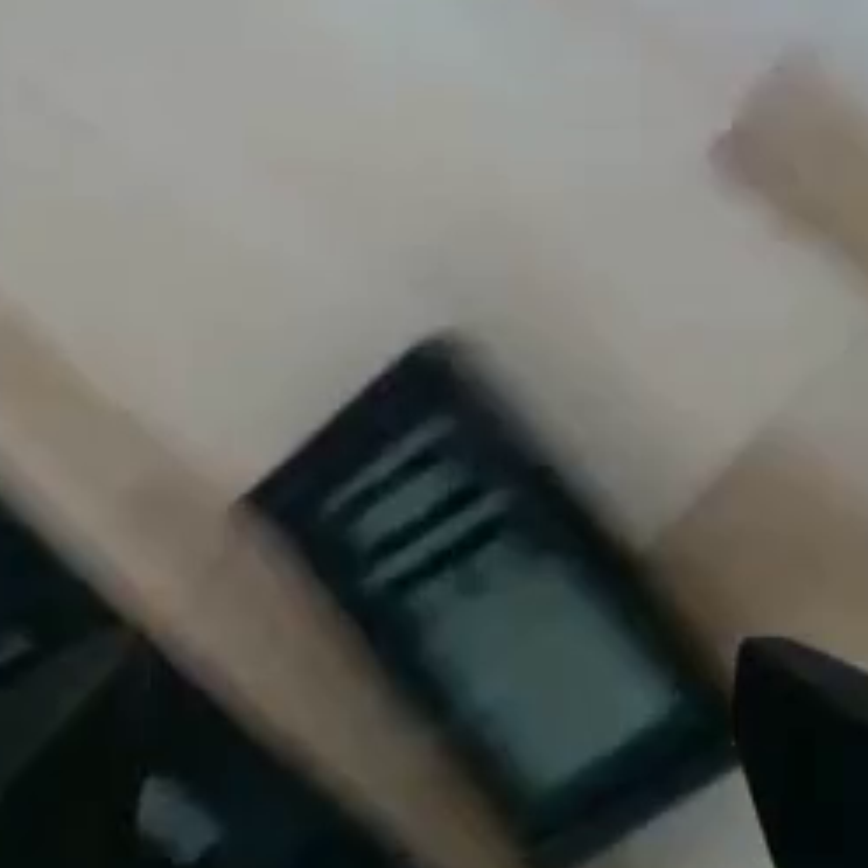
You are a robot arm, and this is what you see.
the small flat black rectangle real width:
3.3 cm
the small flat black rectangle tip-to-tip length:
6.4 cm
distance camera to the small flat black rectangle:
14.2 cm
